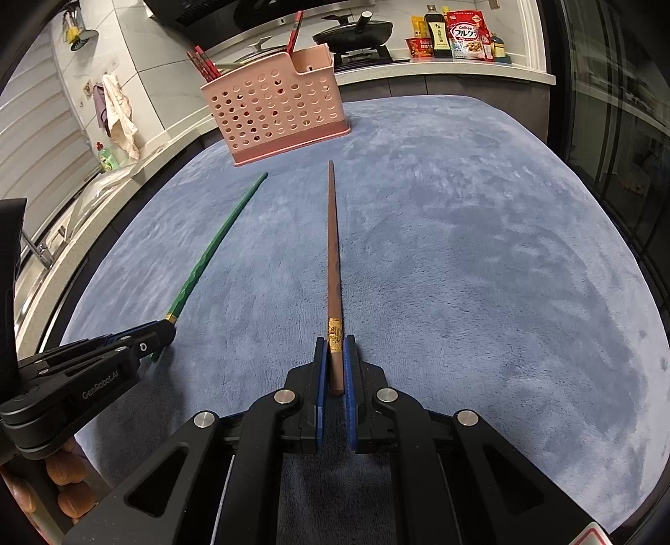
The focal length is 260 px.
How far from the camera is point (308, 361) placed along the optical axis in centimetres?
12.9

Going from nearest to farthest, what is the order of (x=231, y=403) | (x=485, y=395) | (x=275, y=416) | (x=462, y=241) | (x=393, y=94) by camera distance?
1. (x=275, y=416)
2. (x=485, y=395)
3. (x=231, y=403)
4. (x=462, y=241)
5. (x=393, y=94)

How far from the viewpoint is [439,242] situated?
0.517 ft

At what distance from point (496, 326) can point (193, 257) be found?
0.247m

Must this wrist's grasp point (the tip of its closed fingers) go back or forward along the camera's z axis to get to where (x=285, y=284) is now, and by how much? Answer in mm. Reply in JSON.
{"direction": "forward", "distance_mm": 39}

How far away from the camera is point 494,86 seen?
1.838 feet

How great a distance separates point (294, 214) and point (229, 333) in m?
0.116

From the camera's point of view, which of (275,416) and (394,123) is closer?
(275,416)

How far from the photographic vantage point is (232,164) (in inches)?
14.65

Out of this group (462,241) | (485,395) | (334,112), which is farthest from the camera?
(334,112)

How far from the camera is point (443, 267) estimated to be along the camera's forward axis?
0.477 ft

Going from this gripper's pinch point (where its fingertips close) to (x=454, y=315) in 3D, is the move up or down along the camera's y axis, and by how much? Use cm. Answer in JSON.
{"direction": "up", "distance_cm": 1.9}

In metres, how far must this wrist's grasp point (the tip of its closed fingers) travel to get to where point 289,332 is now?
0.032

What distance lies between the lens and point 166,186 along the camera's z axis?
0.444m

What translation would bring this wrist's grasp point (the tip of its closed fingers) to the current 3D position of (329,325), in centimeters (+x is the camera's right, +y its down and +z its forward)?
(-0.5, -1.4, 0.5)

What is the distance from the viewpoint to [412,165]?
8.97 inches

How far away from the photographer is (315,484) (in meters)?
0.088

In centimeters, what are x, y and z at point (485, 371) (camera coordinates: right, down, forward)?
(6.9, 4.2, 10.2)

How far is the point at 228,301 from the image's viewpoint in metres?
0.170

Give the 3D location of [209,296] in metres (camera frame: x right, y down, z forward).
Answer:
(-0.095, 0.011, 0.178)

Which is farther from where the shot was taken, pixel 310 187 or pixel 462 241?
pixel 310 187

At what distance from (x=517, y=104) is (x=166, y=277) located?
1082 millimetres

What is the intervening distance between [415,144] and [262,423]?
0.982 ft

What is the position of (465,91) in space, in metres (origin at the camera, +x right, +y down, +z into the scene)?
(0.422, -0.623, 0.601)

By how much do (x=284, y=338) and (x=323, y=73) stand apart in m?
0.326

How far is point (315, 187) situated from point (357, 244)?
3.89 inches

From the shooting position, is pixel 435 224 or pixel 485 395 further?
pixel 435 224
